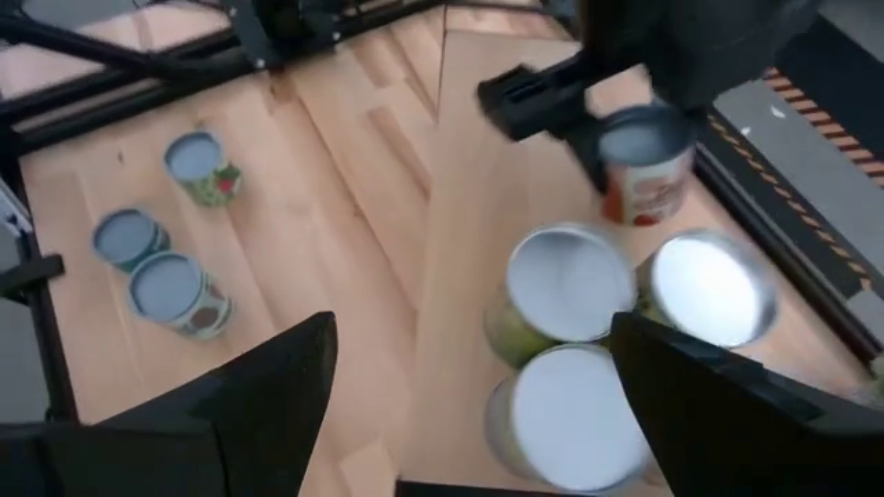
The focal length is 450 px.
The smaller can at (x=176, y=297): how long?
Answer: Roughly 0.096 m at its longest.
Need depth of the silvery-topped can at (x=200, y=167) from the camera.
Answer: Its depth is about 0.477 m.
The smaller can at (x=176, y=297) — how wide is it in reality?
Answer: That'd be about 0.061 m.
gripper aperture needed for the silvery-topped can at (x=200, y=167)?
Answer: Around 0.055 m across.
